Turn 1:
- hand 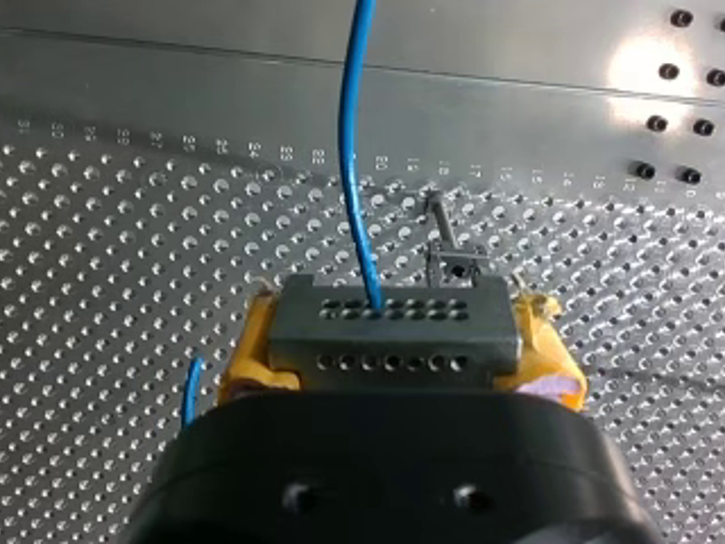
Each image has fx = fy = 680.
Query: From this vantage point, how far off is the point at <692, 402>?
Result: About 48.8 centimeters.
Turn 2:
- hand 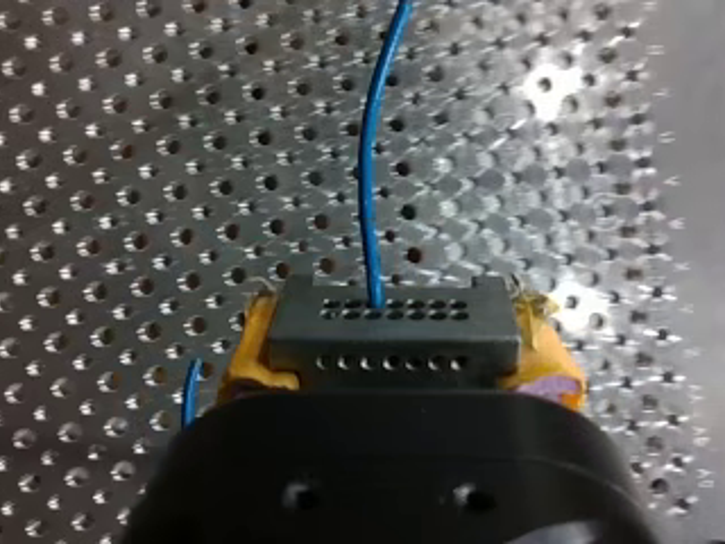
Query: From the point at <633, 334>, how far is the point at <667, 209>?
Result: About 6.0 centimeters.
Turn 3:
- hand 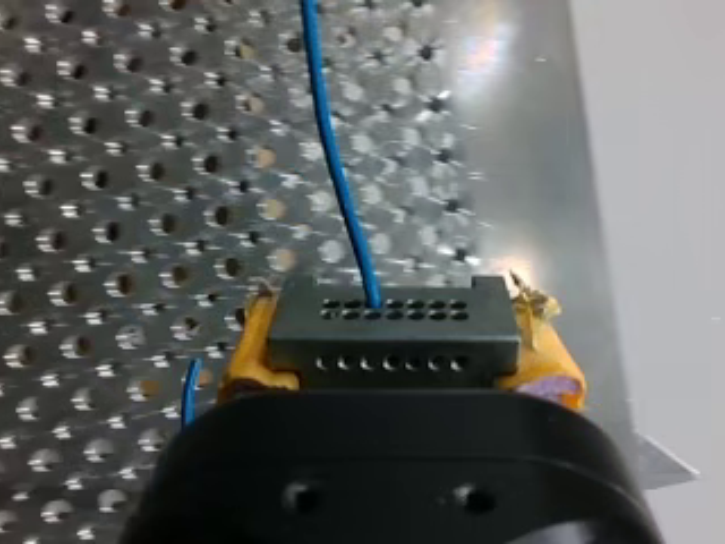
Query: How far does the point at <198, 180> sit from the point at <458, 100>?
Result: About 10.6 centimeters.
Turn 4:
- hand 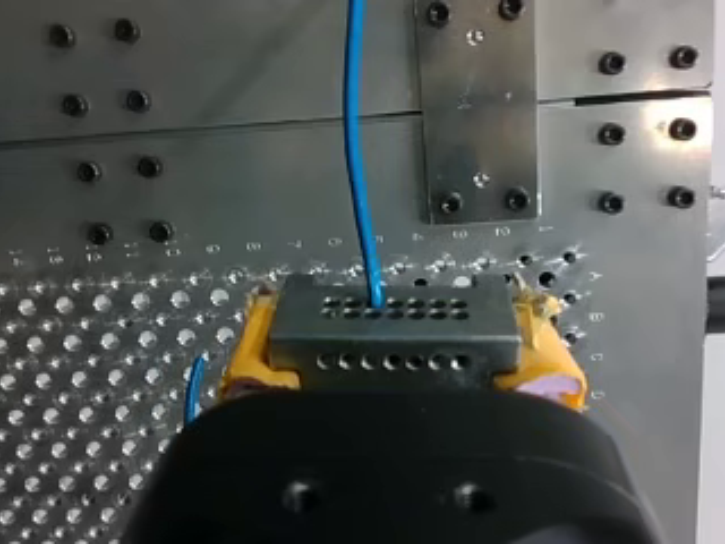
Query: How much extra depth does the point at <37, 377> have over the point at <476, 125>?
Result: About 6.3 centimeters.
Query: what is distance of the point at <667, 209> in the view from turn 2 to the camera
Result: About 31.1 centimeters.
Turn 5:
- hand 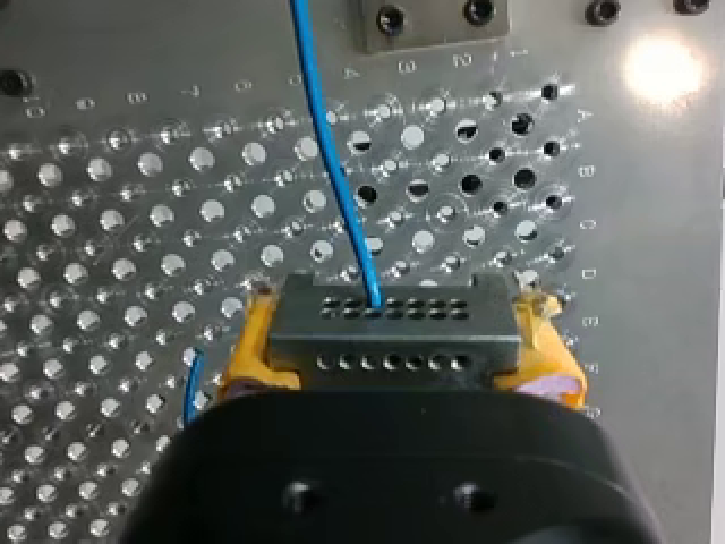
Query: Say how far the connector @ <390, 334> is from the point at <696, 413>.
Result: About 21.5 centimeters.
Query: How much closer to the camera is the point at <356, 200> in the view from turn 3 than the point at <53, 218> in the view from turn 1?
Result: 18.1 centimeters.
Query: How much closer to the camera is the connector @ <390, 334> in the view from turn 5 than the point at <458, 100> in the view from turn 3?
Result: 15.6 centimeters.
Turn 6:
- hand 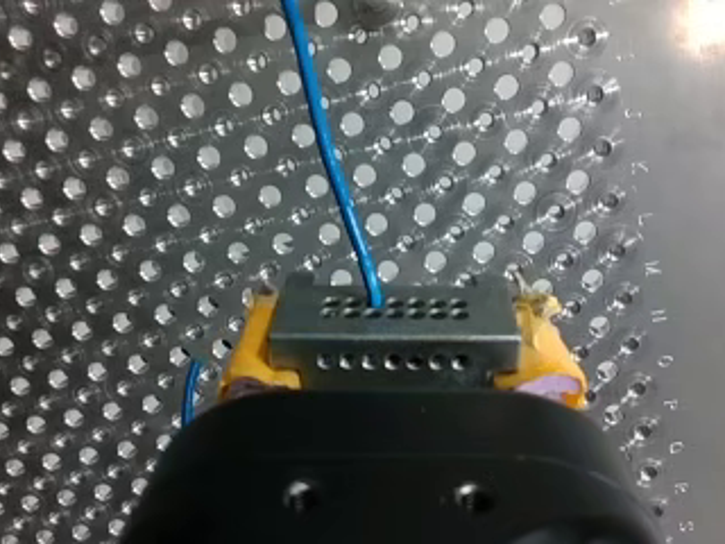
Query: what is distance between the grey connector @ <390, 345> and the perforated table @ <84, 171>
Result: About 21.3 centimeters.
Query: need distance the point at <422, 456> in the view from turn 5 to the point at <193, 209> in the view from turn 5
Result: About 21.1 centimeters.
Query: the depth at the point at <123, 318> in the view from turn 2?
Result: About 30.5 centimeters.
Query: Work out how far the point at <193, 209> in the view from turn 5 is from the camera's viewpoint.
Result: About 26.9 centimeters.
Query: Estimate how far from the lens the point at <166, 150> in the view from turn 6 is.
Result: About 28.1 centimeters.
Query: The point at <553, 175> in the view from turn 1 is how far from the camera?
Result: About 43.0 centimeters.
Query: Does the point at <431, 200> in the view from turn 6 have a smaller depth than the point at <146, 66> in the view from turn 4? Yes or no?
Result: Yes.
